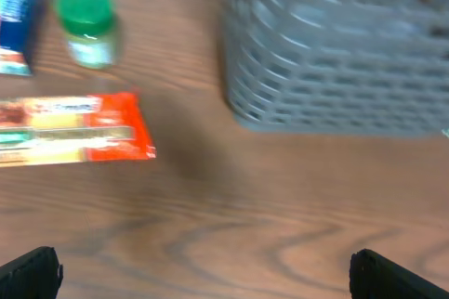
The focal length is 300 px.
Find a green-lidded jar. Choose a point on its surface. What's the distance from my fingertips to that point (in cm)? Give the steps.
Where the fingertips would meet: at (201, 264), depth ~ 9.5 cm
Green-lidded jar: at (85, 6), depth ~ 34.5 cm
Ahead = object depth - fingertip depth = 34.5 - 9.5 = 25.0 cm
Right of the fingertips ~ -13.7 cm
Down from the fingertips ~ -20.9 cm
Straight-line distance = sqrt(ahead**2 + right**2 + down**2) = sqrt(25.0**2 + (-13.7)**2 + (-20.9)**2) = 35.3 cm
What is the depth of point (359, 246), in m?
0.371
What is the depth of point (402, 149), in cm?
44.5
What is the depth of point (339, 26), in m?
0.216
